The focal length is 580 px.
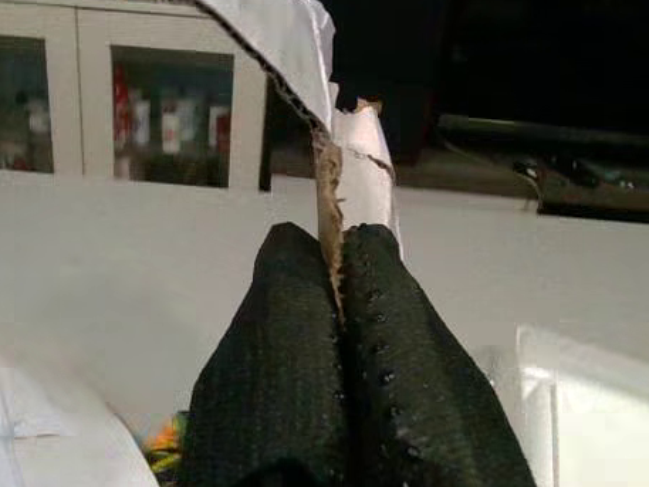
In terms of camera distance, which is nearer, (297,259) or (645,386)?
(297,259)

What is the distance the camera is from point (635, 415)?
306 mm

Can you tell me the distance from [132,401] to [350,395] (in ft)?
0.93

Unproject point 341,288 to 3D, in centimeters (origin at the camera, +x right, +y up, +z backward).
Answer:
(0.2, -0.6, -8.0)

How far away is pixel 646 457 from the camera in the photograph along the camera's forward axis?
28.9 centimetres

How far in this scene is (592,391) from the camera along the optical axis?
0.31 m

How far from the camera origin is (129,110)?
1.13m

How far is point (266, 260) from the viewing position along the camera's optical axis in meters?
0.08

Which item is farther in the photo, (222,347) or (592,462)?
(592,462)

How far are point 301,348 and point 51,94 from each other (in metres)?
1.18

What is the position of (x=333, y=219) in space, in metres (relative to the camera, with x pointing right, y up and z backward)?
(0.001, 0.004, -0.094)

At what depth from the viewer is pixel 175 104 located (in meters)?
1.13

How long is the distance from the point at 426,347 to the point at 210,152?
3.777ft

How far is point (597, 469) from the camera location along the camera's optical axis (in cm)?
27.9

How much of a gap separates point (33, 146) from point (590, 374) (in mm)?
1155

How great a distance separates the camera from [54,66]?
105.3 cm

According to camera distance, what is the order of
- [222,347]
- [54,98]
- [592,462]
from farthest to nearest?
[54,98] → [592,462] → [222,347]
